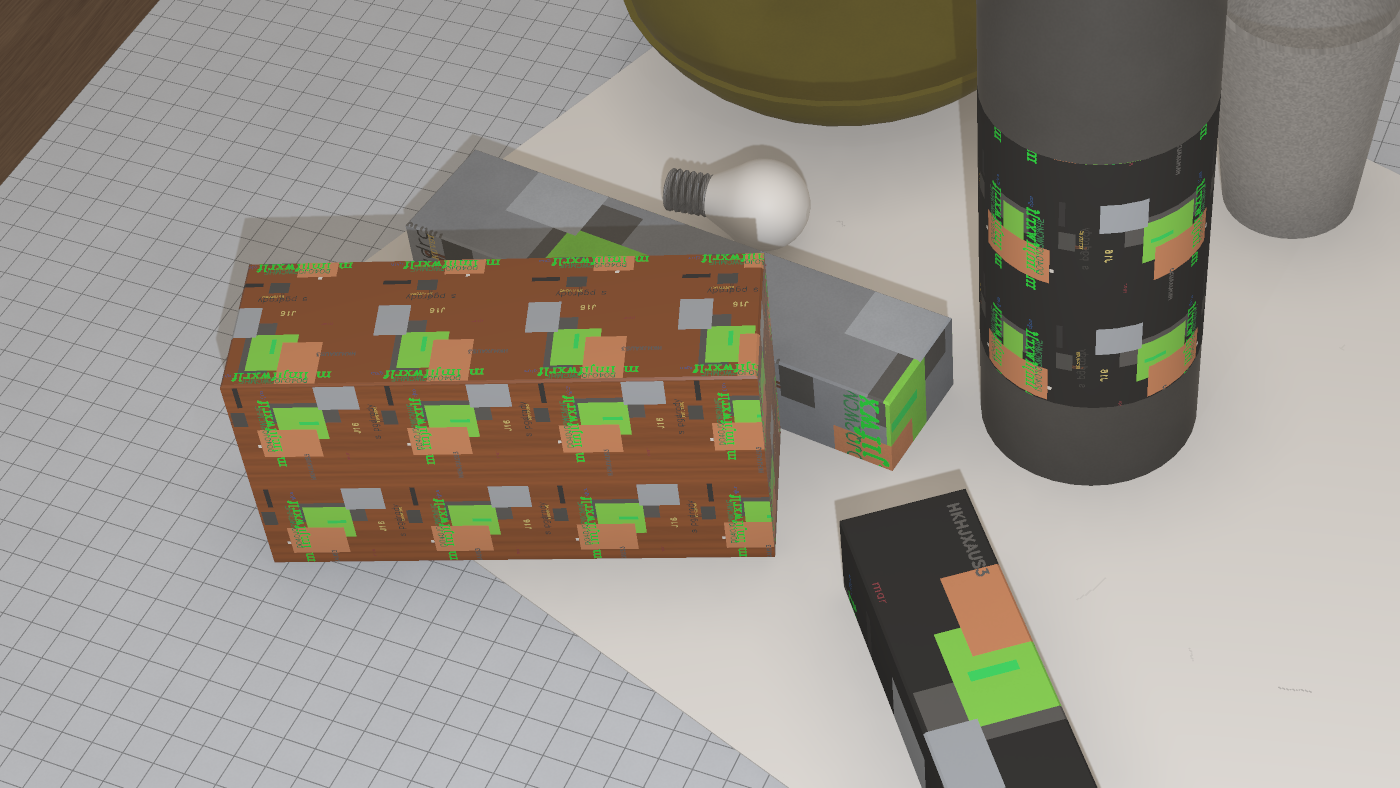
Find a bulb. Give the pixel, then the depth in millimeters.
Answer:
(745, 201), 1001 millimeters

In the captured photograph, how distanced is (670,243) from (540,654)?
0.17 meters

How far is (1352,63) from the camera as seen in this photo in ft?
3.06

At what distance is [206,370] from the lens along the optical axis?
1008 mm

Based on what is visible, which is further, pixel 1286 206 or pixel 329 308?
pixel 1286 206

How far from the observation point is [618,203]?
3.274 ft

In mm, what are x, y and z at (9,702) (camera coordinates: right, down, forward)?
(-232, 104, 909)

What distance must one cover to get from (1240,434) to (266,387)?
1.105 ft

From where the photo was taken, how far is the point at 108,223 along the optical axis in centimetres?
106.8

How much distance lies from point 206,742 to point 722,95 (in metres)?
0.32

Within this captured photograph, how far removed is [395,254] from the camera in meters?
1.04

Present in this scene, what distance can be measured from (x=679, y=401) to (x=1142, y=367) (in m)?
0.15

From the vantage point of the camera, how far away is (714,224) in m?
1.04

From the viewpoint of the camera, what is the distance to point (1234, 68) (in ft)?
3.13

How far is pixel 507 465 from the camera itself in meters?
0.90

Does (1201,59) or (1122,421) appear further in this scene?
(1122,421)

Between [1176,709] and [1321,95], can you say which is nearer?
[1176,709]

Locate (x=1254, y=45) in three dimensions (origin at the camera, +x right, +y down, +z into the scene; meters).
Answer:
(0.192, -0.121, 0.935)
